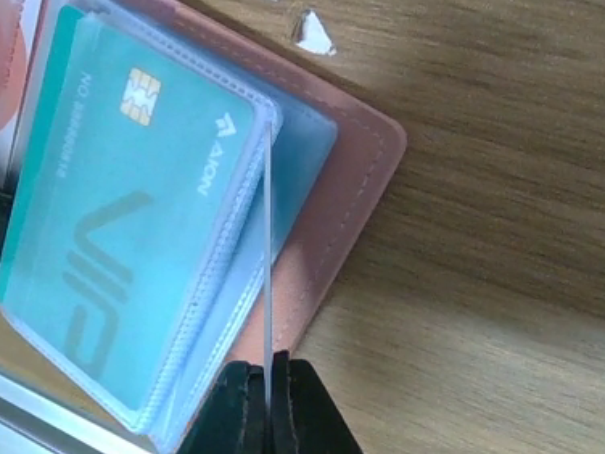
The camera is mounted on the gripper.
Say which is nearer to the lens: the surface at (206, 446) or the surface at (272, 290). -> Should be the surface at (206, 446).
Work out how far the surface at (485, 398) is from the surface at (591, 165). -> About 5.4 cm apart.
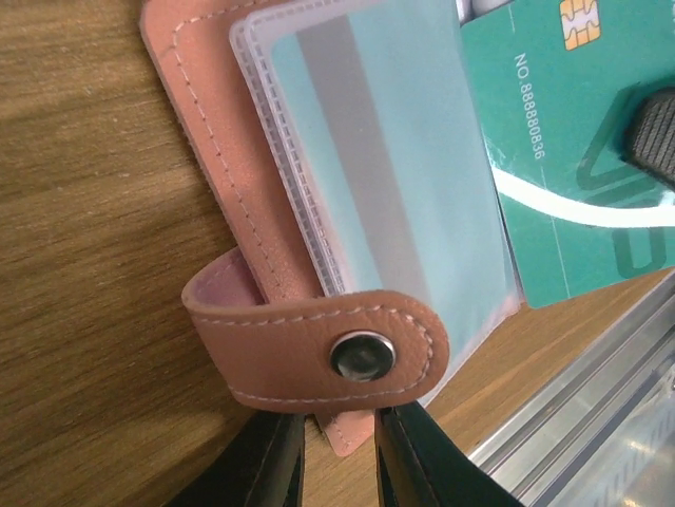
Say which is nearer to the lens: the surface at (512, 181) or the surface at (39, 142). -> Should be the surface at (39, 142).
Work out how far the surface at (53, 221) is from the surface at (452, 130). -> About 8.1 cm apart.
